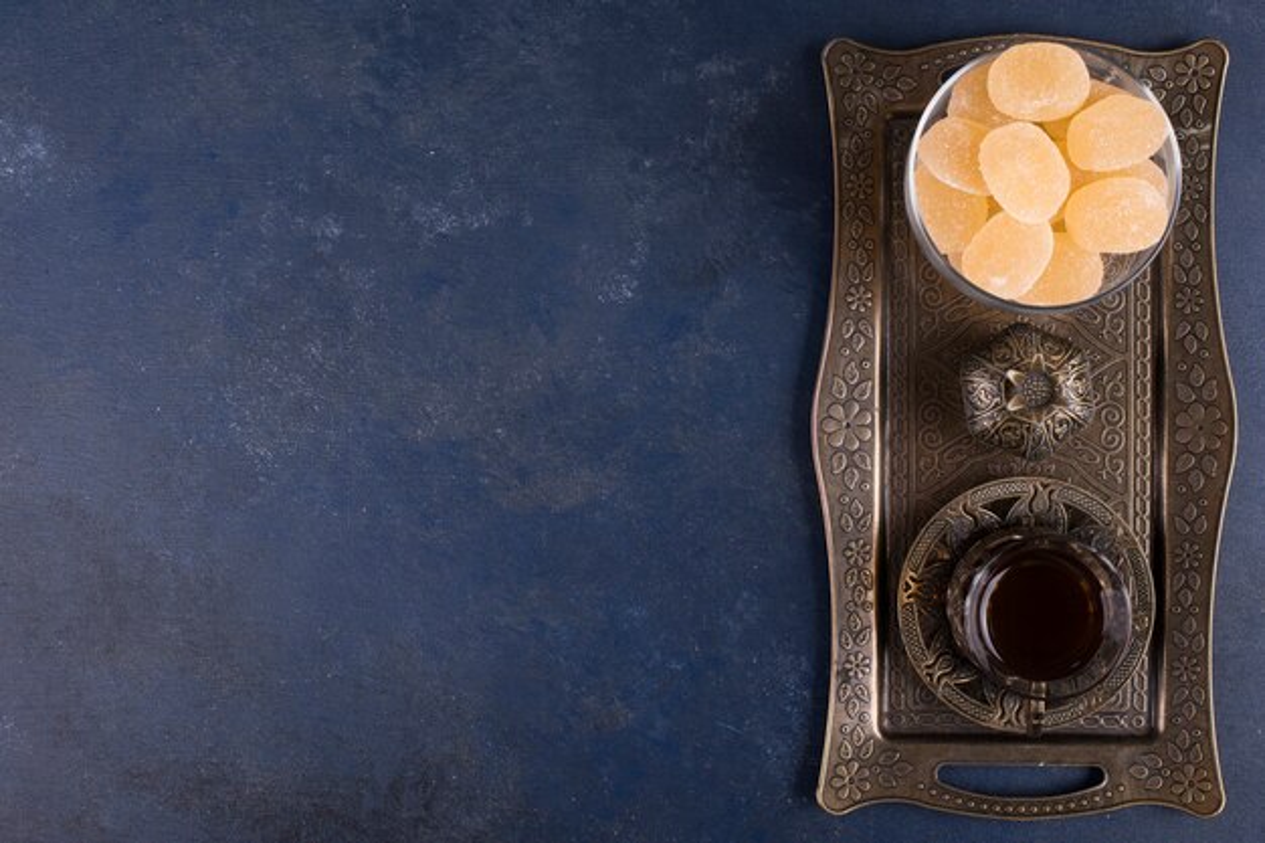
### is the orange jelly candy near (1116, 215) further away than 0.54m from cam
yes

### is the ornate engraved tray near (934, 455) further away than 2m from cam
no

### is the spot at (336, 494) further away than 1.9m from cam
no

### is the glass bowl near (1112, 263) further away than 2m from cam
no

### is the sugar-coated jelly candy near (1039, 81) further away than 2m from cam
no

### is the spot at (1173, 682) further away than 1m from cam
no

